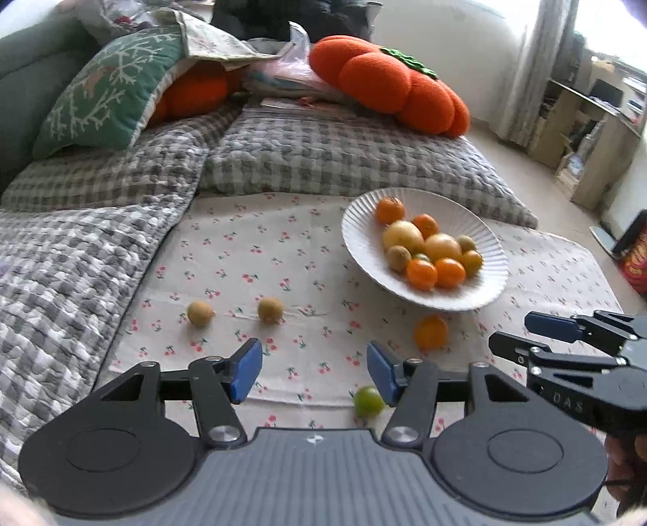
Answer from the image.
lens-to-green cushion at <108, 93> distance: 343 millimeters
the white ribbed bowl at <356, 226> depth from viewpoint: 360 millimeters
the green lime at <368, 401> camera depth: 233 millimeters
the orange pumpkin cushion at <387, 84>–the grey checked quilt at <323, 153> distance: 183 millimeters
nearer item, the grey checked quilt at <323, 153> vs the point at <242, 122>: The grey checked quilt at <323, 153>
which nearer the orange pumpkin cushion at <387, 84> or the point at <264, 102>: The orange pumpkin cushion at <387, 84>
